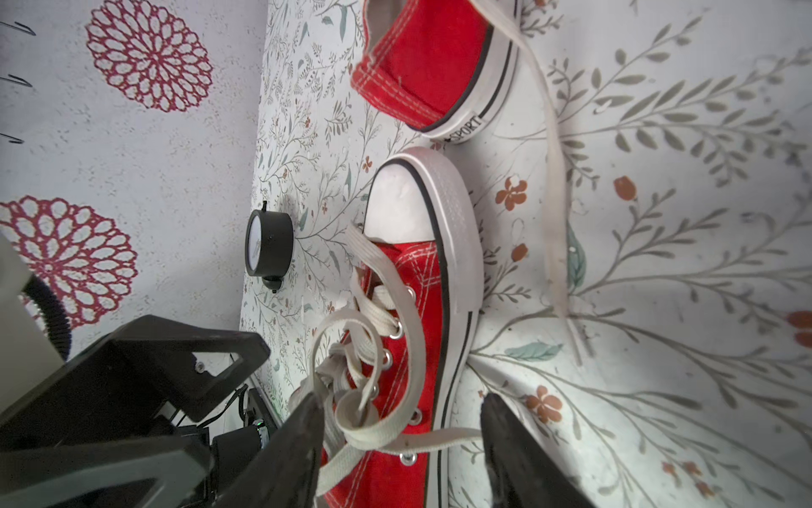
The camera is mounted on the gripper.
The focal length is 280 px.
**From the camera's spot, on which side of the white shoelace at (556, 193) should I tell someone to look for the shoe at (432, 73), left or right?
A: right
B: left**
B

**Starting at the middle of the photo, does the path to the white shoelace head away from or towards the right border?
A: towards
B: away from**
A

